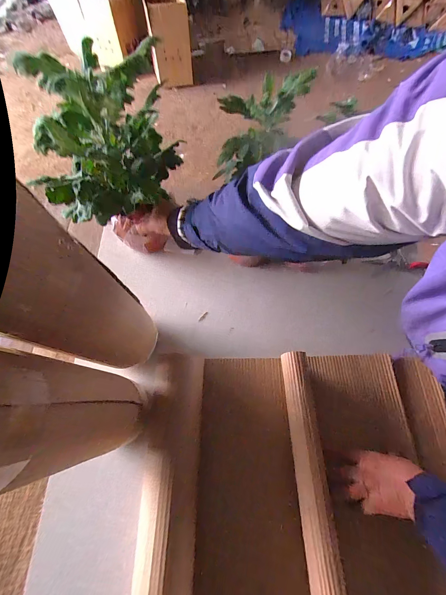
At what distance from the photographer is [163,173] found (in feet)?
1.559

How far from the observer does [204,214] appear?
39.6cm

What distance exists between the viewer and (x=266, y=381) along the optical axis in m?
0.555

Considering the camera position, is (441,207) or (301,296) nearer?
(441,207)

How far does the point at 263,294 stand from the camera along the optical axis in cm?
62.0

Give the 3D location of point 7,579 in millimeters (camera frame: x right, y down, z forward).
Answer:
(-364, 476, 442)

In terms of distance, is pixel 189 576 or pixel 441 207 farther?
pixel 189 576

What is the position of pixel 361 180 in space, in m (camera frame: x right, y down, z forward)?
(0.102, -0.086, 0.193)

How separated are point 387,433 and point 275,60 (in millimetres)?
2706

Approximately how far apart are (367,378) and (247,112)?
52.2 centimetres

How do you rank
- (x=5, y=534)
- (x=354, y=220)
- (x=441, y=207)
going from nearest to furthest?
1. (x=441, y=207)
2. (x=354, y=220)
3. (x=5, y=534)

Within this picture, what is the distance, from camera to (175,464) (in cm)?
50.0

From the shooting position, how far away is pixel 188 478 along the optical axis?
19.67 inches

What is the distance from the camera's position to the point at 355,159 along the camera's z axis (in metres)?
0.199

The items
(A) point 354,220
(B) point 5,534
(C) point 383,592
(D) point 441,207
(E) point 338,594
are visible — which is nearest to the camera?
(D) point 441,207

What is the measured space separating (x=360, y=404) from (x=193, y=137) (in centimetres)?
213.8

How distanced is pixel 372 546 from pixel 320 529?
144mm

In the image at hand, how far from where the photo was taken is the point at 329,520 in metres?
0.395

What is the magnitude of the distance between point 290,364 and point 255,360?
81mm

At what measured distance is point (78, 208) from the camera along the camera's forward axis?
1.503ft

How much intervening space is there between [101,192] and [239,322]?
39.0cm

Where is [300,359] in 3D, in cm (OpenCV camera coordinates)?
(14.8, 11.8, 49.9)

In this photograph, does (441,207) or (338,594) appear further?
(338,594)
